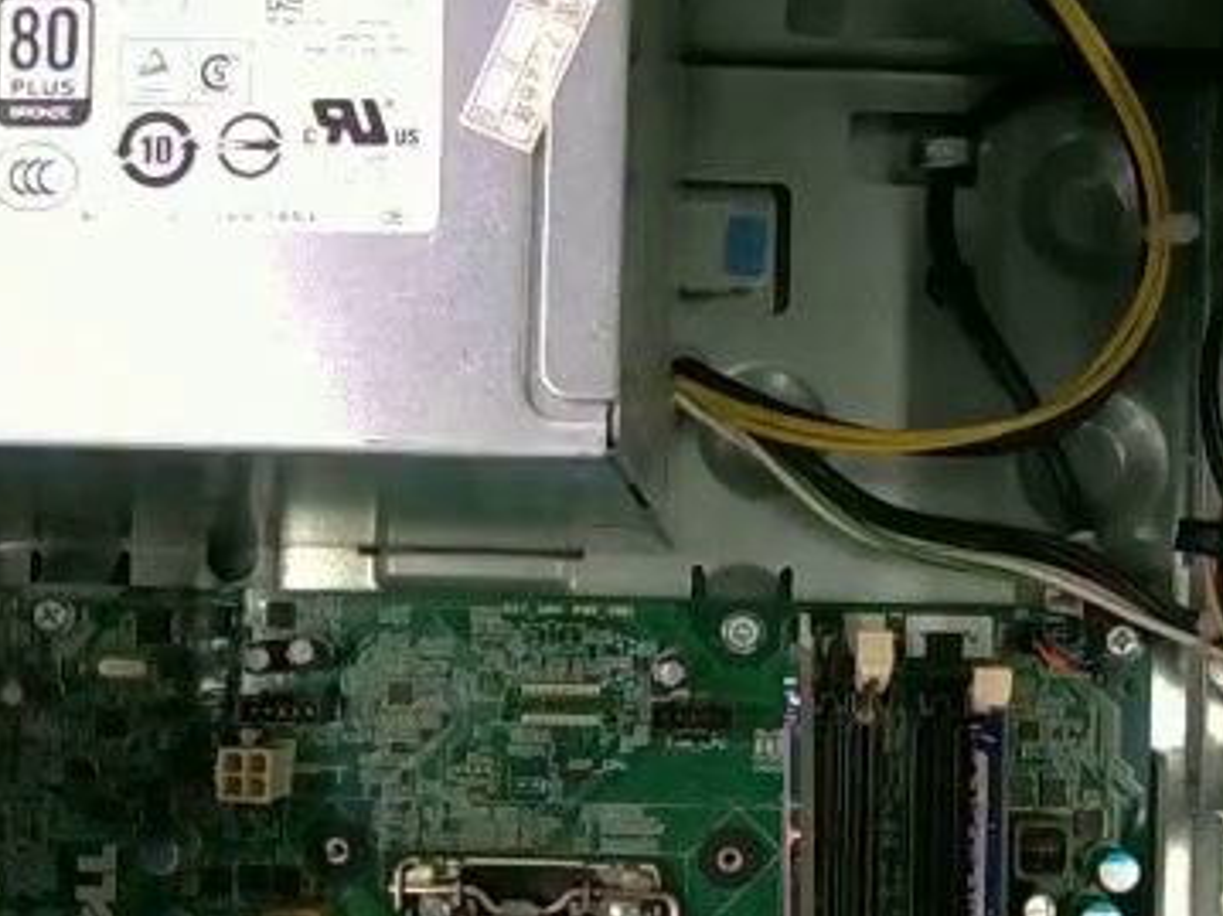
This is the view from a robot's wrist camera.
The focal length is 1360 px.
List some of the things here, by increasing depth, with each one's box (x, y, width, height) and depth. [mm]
- black cable bundle: [927, 170, 170, 365], 269 mm
- blue plastic part: [722, 211, 48, 72], 269 mm

